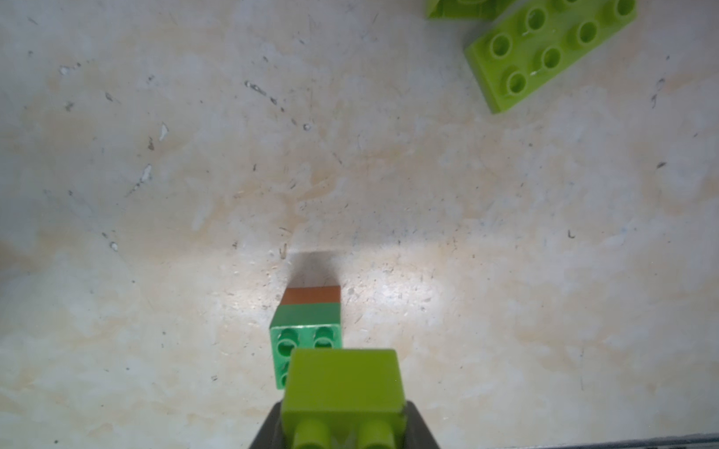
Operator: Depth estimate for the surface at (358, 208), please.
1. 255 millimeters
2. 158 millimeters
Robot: 2
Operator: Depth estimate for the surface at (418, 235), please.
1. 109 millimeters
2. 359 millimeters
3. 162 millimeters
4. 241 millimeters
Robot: 3
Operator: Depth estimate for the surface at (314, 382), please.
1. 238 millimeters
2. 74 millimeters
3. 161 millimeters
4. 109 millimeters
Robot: 2
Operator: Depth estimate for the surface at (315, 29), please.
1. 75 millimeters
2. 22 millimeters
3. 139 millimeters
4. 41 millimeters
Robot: 3
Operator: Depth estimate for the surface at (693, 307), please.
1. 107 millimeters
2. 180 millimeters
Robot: 2
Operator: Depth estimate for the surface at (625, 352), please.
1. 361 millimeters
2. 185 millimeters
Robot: 2
